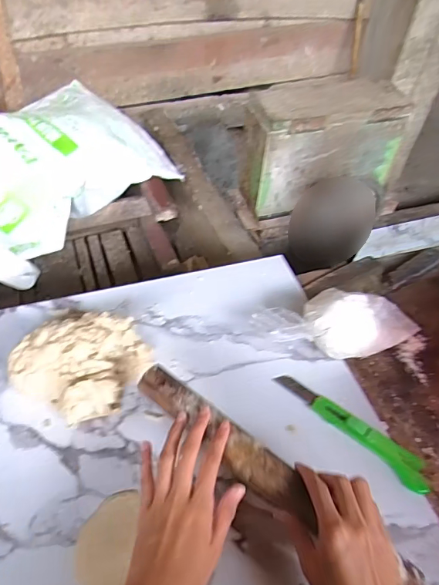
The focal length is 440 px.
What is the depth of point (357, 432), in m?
0.49
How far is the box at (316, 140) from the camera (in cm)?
101.4
